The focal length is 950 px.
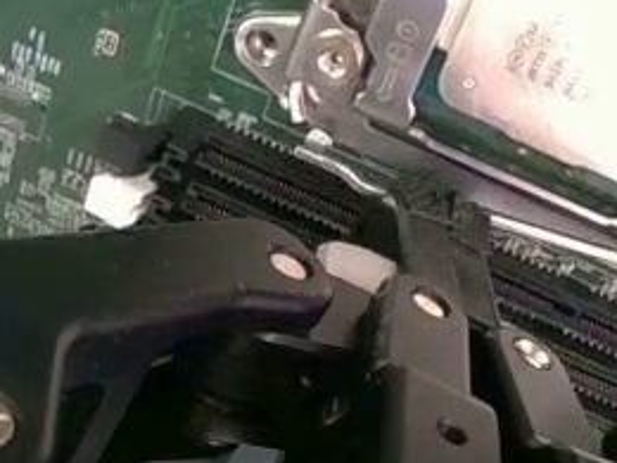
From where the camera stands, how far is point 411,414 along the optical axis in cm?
9.1

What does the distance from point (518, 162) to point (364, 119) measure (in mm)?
26

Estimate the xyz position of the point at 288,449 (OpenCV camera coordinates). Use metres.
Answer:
(-0.002, 0.026, 0.111)

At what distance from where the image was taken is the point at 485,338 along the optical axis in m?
0.12

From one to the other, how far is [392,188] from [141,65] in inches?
1.88

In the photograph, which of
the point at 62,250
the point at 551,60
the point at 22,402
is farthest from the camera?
the point at 551,60

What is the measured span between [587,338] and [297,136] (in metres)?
0.06

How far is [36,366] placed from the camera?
0.256ft

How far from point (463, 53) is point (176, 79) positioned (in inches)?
2.00

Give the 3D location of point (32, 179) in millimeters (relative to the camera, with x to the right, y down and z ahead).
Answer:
(-52, -10, 181)

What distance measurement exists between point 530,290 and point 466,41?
0.153 feet

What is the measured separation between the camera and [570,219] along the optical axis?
153mm

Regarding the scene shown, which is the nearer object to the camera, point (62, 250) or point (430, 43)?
point (62, 250)

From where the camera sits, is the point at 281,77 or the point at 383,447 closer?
the point at 383,447

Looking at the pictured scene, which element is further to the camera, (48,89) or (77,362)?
(48,89)

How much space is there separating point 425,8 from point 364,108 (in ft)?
0.06

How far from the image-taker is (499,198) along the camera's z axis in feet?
0.51

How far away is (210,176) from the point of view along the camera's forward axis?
16.4cm

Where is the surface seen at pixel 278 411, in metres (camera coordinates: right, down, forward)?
(-0.003, 0.021, 0.110)

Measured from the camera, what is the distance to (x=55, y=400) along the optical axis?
0.250 ft

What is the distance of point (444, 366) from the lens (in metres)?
0.11

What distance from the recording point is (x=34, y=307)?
8.5 cm

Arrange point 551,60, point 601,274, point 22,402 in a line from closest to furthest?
1. point 22,402
2. point 551,60
3. point 601,274
